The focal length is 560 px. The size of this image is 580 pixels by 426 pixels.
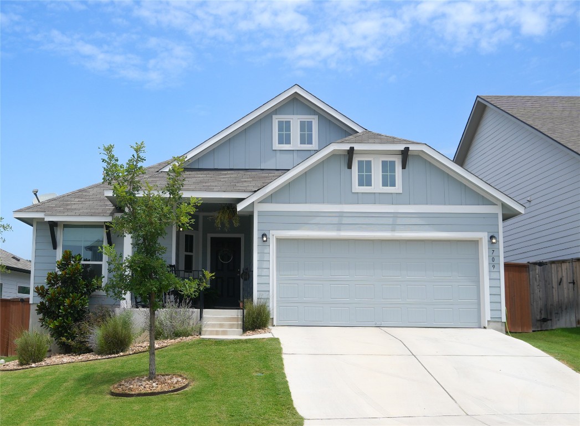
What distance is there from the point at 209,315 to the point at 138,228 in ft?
16.2

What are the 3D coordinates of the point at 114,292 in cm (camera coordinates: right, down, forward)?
(-284, 129, 911)

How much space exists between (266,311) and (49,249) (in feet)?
21.1

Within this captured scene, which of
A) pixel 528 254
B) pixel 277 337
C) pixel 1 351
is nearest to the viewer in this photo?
pixel 277 337

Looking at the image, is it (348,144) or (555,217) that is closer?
(348,144)

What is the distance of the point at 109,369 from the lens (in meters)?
10.2

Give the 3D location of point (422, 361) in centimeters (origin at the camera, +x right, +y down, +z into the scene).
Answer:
(247, 276, 1047)

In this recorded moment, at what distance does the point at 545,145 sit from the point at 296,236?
9.01 metres

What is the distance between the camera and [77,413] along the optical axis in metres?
7.96

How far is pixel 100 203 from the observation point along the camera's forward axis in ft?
51.4

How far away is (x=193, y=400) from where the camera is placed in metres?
8.20

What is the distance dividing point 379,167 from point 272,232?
3067mm

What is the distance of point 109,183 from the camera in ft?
29.7

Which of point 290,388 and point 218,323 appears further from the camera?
point 218,323

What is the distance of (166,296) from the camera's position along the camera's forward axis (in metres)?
13.5

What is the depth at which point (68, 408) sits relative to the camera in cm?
821

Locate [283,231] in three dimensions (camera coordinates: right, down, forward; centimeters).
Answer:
(-16, 43, 1351)

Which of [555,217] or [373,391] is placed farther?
[555,217]

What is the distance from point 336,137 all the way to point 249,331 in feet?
23.3

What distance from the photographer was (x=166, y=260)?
14.4 meters

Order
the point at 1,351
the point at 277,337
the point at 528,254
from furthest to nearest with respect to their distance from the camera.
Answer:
the point at 528,254, the point at 1,351, the point at 277,337

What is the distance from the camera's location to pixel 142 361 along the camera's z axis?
10594mm

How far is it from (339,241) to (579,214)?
7.12m
